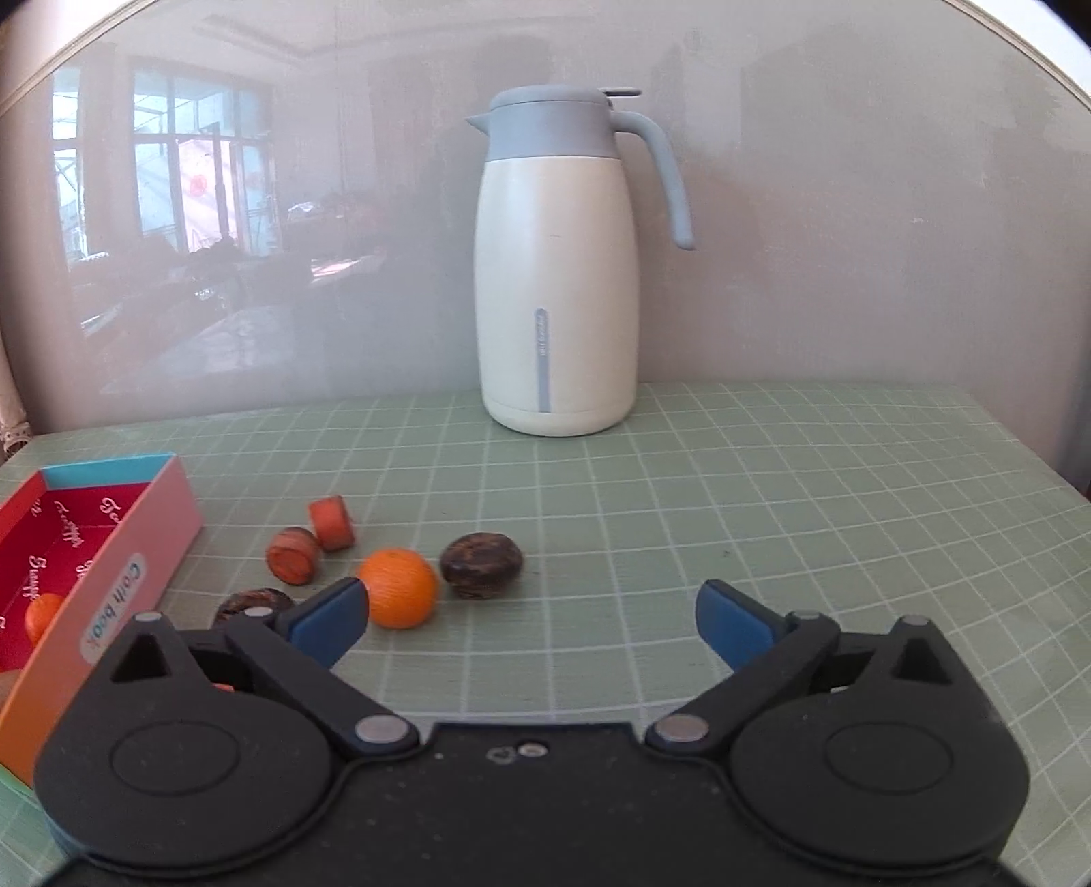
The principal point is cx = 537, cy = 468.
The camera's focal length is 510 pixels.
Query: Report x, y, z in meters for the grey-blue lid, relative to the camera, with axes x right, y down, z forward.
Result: (0.012, -0.231, 0.292)
